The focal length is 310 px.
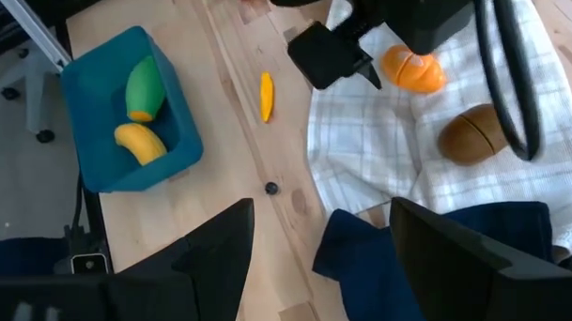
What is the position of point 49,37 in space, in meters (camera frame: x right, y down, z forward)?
(-0.358, -0.187, 0.467)

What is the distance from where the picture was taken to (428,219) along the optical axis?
0.083 m

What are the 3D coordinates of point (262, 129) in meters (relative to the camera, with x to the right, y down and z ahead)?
(-0.029, -0.038, 0.382)

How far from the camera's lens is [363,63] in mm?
259

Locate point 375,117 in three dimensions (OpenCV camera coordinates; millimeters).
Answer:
(104, -50, 349)

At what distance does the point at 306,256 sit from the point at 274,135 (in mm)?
148

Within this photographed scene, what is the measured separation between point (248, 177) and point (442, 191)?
214mm

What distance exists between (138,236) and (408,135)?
0.346 meters

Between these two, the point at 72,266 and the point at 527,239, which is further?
the point at 72,266

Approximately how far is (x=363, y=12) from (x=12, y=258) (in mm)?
786

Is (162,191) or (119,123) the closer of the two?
(162,191)

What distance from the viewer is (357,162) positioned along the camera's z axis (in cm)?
33.3

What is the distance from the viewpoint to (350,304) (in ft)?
0.883

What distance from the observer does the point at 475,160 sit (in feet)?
0.924

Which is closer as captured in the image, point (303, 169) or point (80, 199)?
point (303, 169)

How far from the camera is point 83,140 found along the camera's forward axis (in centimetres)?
36.9

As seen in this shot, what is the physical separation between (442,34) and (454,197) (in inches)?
6.28

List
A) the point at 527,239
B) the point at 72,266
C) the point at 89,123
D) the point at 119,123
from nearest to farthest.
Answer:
1. the point at 527,239
2. the point at 72,266
3. the point at 89,123
4. the point at 119,123

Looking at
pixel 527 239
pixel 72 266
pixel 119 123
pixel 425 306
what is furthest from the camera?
pixel 119 123

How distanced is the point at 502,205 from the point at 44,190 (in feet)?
6.088

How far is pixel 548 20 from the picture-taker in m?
0.332

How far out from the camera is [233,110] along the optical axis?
399 millimetres

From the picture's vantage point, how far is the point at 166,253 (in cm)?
6.6
